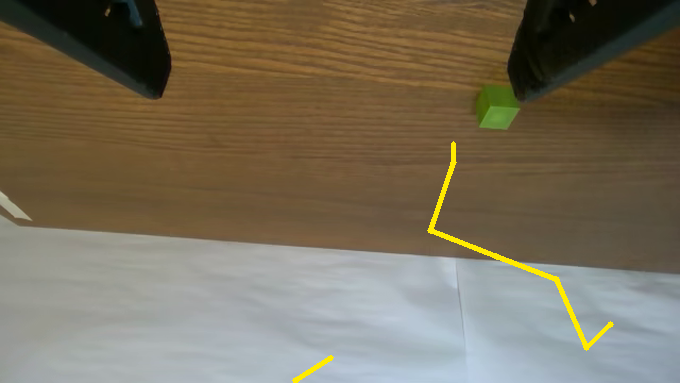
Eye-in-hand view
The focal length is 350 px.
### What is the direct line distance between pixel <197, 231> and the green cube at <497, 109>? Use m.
Roughly 0.517 meters.

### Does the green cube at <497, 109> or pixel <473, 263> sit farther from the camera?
Pixel <473, 263>.

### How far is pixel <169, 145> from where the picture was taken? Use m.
Roughly 0.409 meters.

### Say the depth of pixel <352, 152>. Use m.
Roughly 0.403 meters.

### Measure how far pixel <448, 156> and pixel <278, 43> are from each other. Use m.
Roughly 0.225 meters.

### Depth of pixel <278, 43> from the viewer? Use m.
Roughly 0.285 meters.

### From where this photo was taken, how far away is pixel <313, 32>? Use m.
Roughly 0.276 meters.

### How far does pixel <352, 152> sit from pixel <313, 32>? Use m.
Roughly 0.155 meters.

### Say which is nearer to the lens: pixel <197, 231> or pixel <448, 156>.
Pixel <448, 156>.

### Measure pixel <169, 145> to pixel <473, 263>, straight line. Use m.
Roughly 0.538 meters.

